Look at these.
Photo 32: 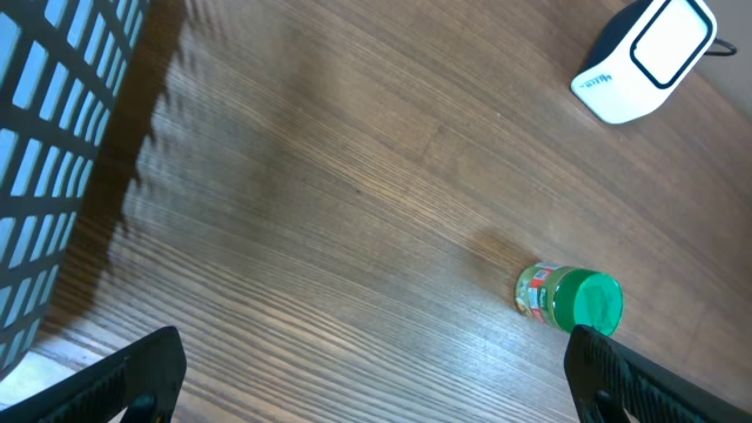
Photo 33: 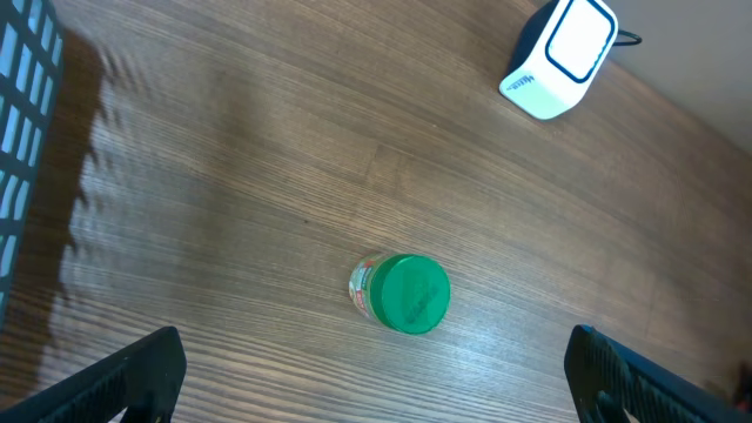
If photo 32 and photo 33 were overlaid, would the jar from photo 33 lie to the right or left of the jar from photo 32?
left
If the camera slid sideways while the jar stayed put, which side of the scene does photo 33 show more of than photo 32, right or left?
right
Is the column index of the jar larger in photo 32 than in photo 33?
yes
